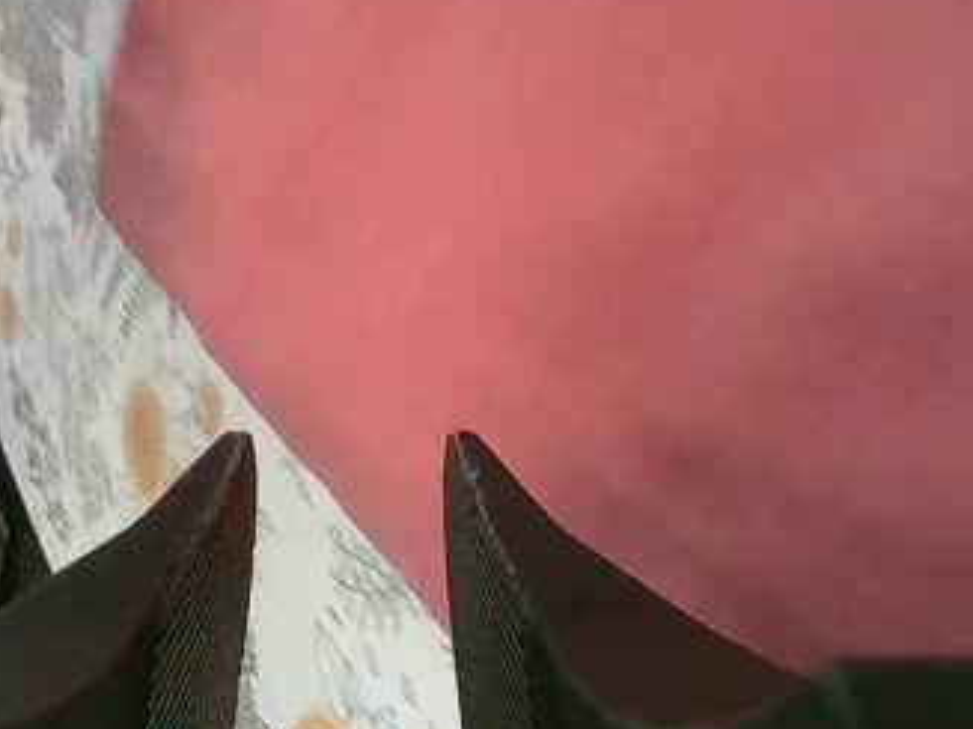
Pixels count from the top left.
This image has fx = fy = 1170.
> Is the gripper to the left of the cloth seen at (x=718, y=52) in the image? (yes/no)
yes
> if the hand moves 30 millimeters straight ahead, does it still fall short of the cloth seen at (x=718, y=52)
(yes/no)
yes
